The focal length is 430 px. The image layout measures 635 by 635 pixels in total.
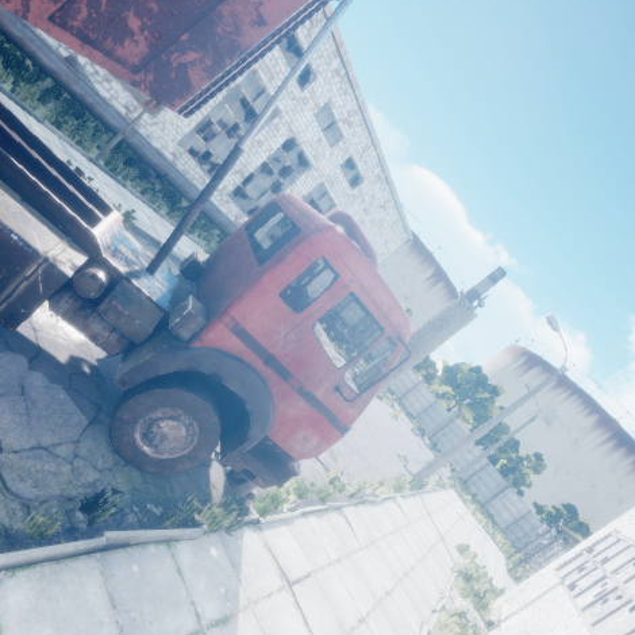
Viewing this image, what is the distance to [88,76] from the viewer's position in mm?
16257

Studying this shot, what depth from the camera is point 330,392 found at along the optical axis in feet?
17.1

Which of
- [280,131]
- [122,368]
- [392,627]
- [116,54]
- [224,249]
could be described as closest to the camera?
[116,54]

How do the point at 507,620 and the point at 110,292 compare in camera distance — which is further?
the point at 507,620

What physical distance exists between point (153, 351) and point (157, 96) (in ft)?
8.13

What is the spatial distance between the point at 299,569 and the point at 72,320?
16.3 ft

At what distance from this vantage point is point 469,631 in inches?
438

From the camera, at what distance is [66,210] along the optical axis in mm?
4482

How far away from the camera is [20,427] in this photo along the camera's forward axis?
4.18 meters

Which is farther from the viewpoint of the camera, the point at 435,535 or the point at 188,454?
the point at 435,535

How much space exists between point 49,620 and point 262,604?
115 inches

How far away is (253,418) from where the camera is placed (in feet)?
16.5

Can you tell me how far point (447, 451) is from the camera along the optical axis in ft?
68.5

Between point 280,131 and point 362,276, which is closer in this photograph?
point 362,276

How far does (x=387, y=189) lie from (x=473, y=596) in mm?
26863

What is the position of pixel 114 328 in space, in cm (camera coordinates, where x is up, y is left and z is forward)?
(-14, 230, 480)

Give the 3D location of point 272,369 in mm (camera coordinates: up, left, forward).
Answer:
(-606, 524, 4904)

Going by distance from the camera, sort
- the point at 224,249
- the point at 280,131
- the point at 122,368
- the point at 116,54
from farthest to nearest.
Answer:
the point at 280,131, the point at 224,249, the point at 122,368, the point at 116,54

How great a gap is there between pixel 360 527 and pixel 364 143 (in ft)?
81.1

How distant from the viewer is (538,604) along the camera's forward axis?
1281cm

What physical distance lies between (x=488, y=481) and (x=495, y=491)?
111 centimetres

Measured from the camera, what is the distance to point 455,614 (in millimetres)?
11155

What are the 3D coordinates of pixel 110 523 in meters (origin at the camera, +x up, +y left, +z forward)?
(-2.13, 2.14, 4.27)
